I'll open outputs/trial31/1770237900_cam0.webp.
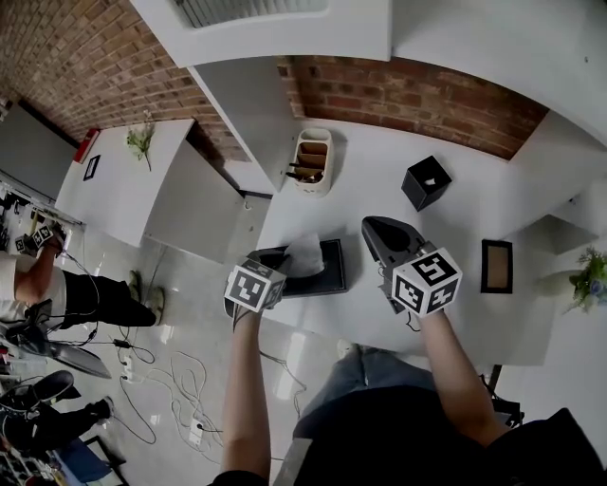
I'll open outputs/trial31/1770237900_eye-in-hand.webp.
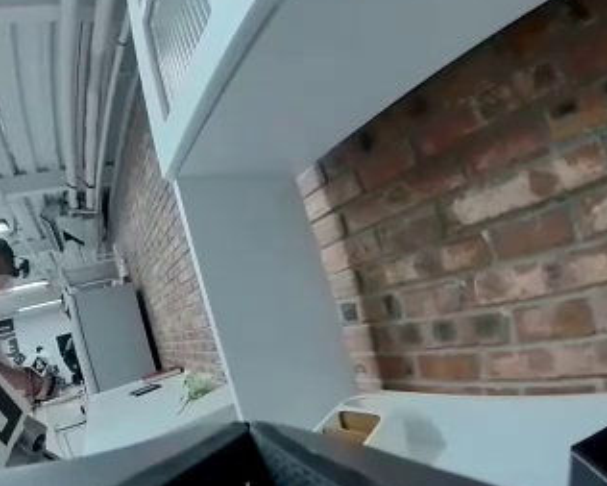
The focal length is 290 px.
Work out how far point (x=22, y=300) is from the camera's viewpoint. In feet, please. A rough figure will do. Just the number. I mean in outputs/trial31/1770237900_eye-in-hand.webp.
9
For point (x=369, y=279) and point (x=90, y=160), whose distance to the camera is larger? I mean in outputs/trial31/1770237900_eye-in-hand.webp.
point (x=90, y=160)
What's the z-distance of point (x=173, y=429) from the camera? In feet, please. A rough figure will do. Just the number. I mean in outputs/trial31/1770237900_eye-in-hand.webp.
2
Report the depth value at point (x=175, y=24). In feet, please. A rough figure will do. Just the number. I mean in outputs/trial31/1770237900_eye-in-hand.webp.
1
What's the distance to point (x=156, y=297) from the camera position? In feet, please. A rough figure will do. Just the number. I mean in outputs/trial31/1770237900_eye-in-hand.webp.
6
